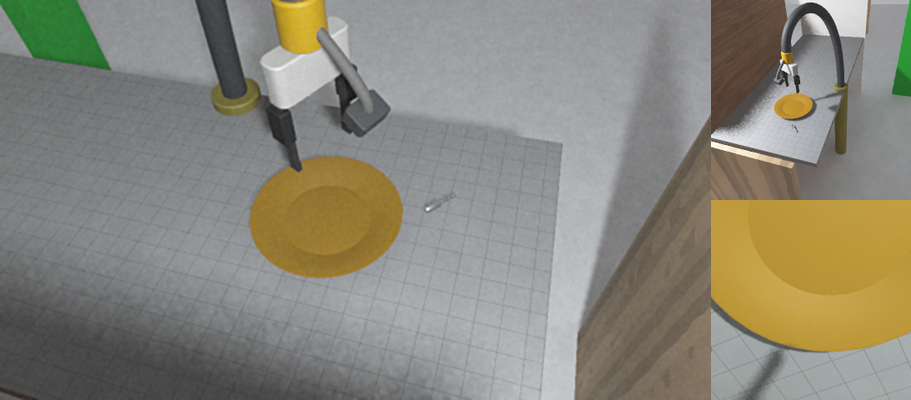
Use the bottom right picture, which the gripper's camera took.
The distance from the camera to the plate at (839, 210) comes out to 22.0 centimeters.
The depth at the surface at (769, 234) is 22.9 centimeters.
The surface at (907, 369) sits 30.9 centimeters from the camera.
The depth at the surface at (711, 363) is 30.2 centimeters.
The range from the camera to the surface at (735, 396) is 32.6 centimeters.
